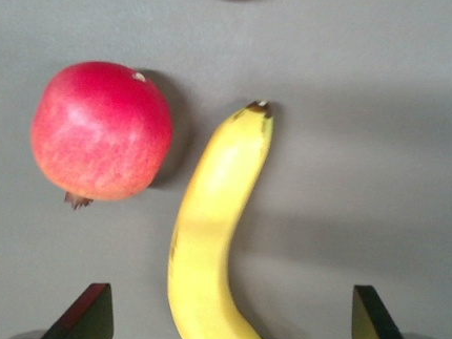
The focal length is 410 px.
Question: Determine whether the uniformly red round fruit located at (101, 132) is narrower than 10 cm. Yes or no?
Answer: yes

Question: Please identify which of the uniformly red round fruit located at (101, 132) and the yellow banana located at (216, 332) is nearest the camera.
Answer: uniformly red round fruit

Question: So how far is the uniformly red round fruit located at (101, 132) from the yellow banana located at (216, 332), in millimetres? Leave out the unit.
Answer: 147

